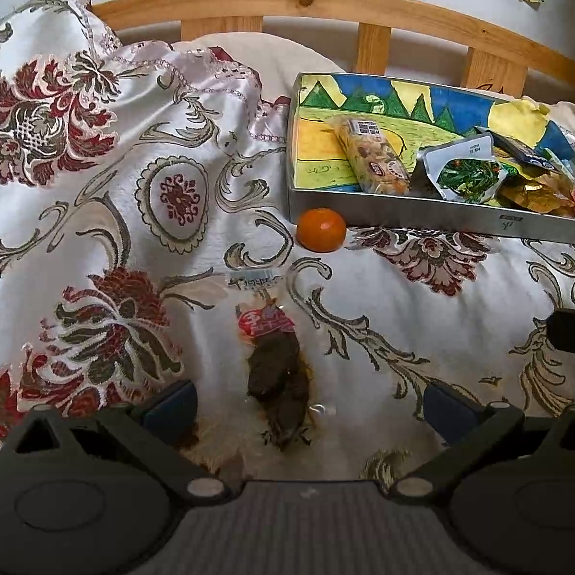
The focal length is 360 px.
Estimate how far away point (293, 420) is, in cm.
14.7
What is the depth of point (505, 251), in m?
0.26
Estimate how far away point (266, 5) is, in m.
0.37
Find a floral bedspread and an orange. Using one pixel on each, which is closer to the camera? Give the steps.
Floral bedspread: pixel (98, 182), depth ≈ 20.2 cm
Orange: pixel (322, 228), depth ≈ 23.4 cm
Compare the depths: 20.2 < 23.4
Answer: floral bedspread
